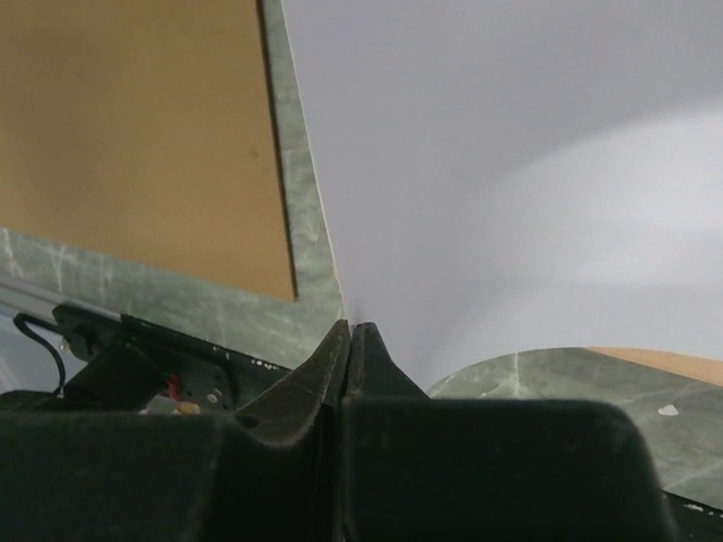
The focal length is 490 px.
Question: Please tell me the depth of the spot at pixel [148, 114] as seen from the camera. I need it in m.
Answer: 0.299 metres.

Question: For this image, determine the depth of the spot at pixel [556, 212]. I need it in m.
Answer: I'd say 0.225 metres.

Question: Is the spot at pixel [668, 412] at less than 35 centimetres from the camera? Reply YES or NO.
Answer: YES.

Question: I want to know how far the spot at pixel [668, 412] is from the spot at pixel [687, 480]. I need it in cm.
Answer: It's about 6.1 centimetres.

